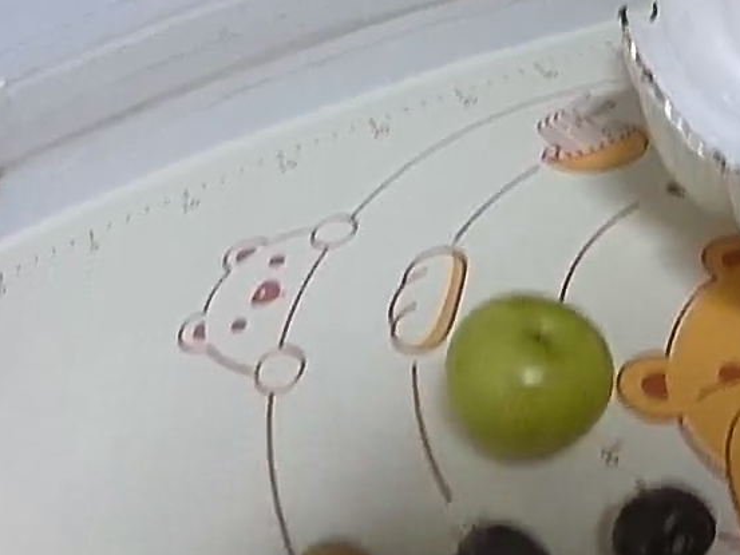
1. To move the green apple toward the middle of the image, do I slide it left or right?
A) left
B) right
A)
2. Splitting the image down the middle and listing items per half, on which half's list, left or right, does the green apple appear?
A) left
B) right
B)
